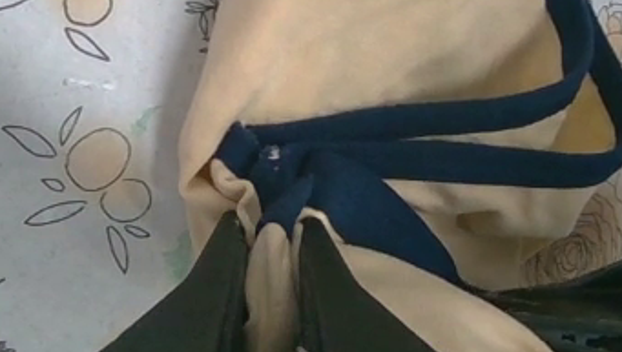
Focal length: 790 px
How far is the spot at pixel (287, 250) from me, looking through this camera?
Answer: 13.0 centimetres, roughly.
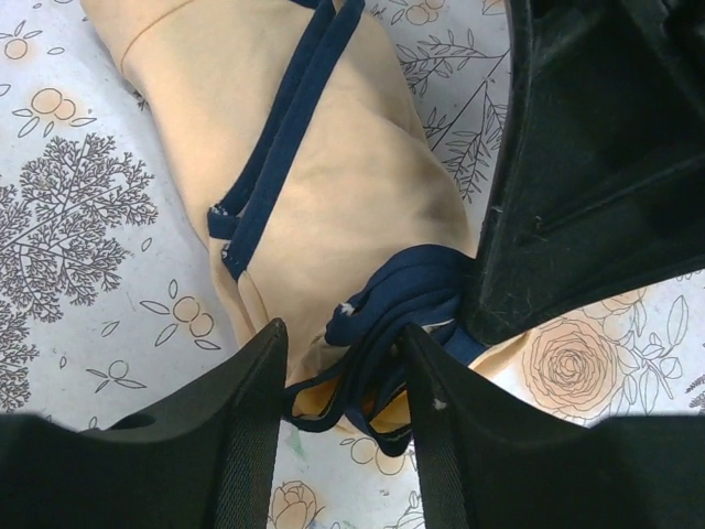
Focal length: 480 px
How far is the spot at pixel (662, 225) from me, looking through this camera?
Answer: 11.3 centimetres, roughly.
